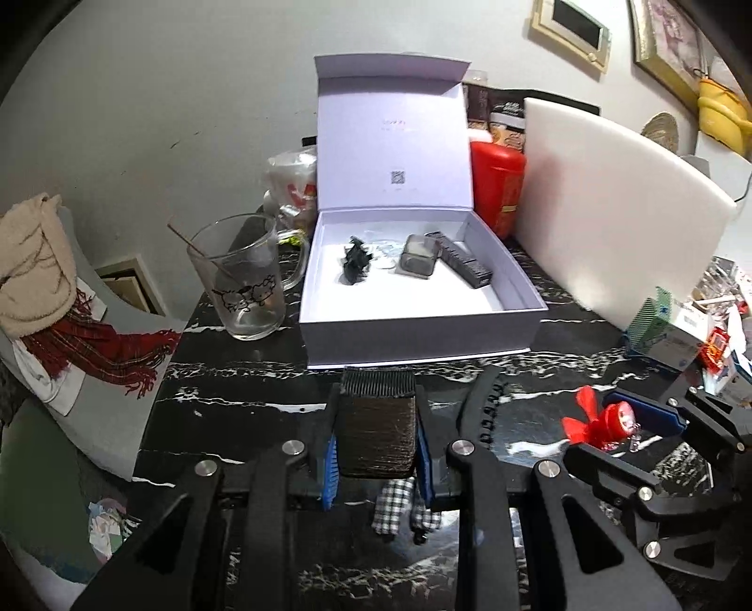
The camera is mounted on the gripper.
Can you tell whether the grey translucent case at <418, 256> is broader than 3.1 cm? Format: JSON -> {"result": true}
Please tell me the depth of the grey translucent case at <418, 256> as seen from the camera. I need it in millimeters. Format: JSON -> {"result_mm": 339}
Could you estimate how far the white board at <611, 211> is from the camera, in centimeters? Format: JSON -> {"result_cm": 24.4}
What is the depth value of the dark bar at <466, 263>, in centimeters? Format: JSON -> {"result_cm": 35.0}
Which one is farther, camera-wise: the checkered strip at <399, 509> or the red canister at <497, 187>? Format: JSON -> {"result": "red canister"}
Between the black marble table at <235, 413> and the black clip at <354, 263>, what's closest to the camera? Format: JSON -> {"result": "black marble table"}
